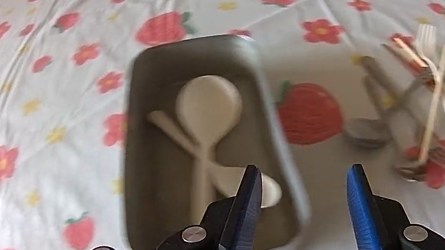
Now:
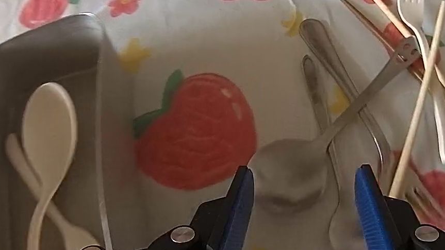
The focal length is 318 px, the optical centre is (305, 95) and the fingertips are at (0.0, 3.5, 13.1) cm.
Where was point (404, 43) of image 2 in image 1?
[422, 69]
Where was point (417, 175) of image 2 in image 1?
[437, 140]
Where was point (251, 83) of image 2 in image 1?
[335, 89]
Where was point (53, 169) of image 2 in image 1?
[211, 131]
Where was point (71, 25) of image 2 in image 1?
[222, 41]
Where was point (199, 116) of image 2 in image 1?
[306, 106]
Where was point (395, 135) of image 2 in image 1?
[423, 119]
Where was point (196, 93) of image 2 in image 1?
[302, 93]
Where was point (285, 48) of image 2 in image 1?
[352, 71]
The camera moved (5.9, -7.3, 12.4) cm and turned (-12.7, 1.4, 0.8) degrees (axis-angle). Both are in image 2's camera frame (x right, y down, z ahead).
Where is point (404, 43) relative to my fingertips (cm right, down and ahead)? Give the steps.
Match in image 1: (422, 69)
Lens distortion: small
Without the rotation = (422, 69) rotated by (12.7, -1.4, -0.8) degrees = (417, -6)
Shift in y = -6 − 43 = -49 px
Pixels from centre = -6 − 95 = -101 px
Depth = (focal length × move down − pixels from centre × move ahead) / shift = (318 × (-7.3) − (-101) × 12.4) / (-49) = (-2321.4 − (-1252.4)) / (-49) = -1069 / (-49) = 21.8 cm
Right of the camera ≈ 7.1 cm
Down from the camera ≈ -3.7 cm
Offset = (right, down, depth) − fingertips = (7.1, -3.7, 21.8) − (0.0, 3.5, 13.1) = (7.1, -7.2, 8.7) cm
Would closing now pinch that exact spot? no
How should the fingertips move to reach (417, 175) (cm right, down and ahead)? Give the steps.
Match in image 1: (437, 140)
Lens distortion: significant, but it mostly cancels in the depth
Without the rotation = (437, 140) rotated by (12.7, -1.4, -0.8) degrees = (427, 67)
Shift in y = 67 − 175 = -108 px
Pixels from centre = 67 − 95 = -28 px
Depth = (focal length × move down − pixels from centre × move ahead) / shift = (318 × (-7.3) − (-28) × 12.4) / (-108) = (-2321.4 − (-347.2)) / (-108) = -1974.2 / (-108) = 18.3 cm
Right of the camera ≈ 6.9 cm
Down from the camera ≈ 4.9 cm
Offset = (right, down, depth) − fingertips = (6.9, 4.9, 18.3) − (0.0, 3.5, 13.1) = (6.9, 1.4, 5.2) cm
Would closing now pinch that exact spot? no
